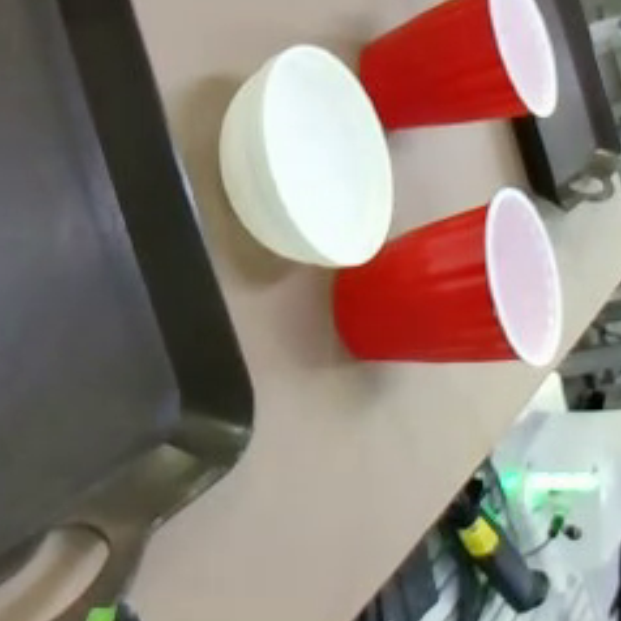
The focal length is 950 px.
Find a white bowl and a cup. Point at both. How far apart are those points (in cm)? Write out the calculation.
White bowl: pixel (303, 155), depth ≈ 46.5 cm
Cup: pixel (468, 288), depth ≈ 47.8 cm
Gap in the image plane ≈ 10.6 cm
Depth gap = 47.8 − 46.5 = 1.3 cm
Distance = √(gap in the image plane² + depth gap²) = √(10.6² + 1.3²) = 10.7 cm
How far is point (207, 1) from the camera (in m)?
0.48
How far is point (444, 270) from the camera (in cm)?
49.0
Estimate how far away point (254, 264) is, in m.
0.48
